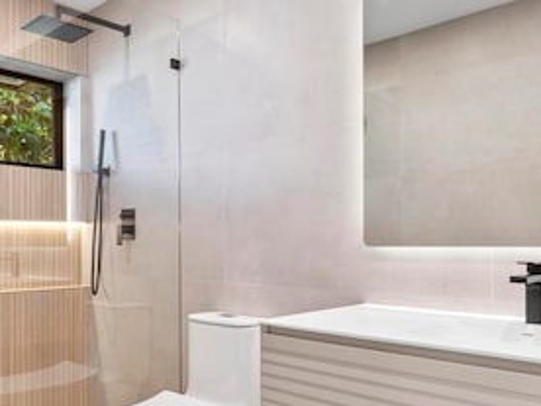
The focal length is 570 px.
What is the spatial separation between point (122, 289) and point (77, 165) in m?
0.64

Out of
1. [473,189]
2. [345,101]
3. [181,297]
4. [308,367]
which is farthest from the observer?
[181,297]

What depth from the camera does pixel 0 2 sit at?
9.11 feet

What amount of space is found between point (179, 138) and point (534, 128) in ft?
5.54

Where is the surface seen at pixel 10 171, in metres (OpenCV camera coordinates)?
(-1.17, -0.13, 2.70)

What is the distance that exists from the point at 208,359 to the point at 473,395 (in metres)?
1.36

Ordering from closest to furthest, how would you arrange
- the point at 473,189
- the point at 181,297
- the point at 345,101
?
the point at 473,189 → the point at 345,101 → the point at 181,297

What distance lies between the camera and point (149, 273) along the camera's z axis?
2807 millimetres

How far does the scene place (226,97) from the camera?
2590 mm

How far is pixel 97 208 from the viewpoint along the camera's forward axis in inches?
112

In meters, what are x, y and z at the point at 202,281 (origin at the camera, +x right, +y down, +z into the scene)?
(-0.31, 0.37, 2.63)

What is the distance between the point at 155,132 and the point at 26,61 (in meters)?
0.65

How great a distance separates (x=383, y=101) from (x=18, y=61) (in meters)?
1.75

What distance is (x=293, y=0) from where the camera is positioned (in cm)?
235

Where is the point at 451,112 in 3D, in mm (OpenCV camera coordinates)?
(588, -283, 1820)

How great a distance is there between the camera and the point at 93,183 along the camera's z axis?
2.86 m

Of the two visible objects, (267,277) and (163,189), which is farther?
(163,189)

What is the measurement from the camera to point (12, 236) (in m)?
2.66

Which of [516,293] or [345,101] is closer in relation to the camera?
[516,293]

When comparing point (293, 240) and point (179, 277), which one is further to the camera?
point (179, 277)

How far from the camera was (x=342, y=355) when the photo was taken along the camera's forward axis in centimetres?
138

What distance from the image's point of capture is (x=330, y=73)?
7.13 ft

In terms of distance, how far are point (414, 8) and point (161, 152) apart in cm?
140
